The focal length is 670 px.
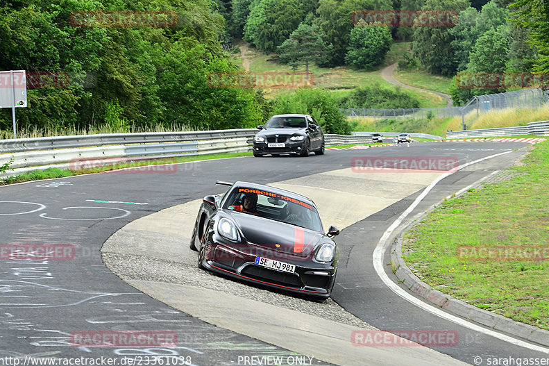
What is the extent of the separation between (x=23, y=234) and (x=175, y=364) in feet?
20.6

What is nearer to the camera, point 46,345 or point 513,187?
point 46,345

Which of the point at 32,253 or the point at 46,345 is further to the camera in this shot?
the point at 32,253

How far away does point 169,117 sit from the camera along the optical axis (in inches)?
1891

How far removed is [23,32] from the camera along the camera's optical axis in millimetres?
29761

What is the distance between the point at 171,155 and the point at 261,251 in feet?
60.1

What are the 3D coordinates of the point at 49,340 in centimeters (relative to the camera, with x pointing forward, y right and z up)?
(535, -180, -126)

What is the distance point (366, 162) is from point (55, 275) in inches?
767

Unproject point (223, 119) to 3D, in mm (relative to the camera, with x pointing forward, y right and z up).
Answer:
(43157, -3278, 4087)

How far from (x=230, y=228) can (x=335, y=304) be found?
5.60 feet

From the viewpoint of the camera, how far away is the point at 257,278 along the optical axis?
851 cm

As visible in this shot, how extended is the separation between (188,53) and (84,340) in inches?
1760

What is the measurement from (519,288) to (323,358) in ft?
13.8

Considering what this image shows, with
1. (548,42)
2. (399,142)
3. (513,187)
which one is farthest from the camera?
(399,142)

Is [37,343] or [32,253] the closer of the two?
[37,343]

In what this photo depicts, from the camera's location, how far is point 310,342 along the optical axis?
20.6ft

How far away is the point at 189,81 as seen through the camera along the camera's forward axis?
4675 centimetres

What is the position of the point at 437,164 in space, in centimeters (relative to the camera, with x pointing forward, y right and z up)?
(2597, 635, 70)

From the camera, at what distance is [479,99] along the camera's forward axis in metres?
75.5

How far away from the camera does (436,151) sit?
32.7 meters

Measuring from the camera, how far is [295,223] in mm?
9742

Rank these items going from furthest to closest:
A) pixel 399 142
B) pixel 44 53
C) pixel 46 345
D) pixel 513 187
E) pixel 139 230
pixel 399 142 > pixel 44 53 > pixel 513 187 > pixel 139 230 > pixel 46 345

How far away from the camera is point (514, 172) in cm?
2202
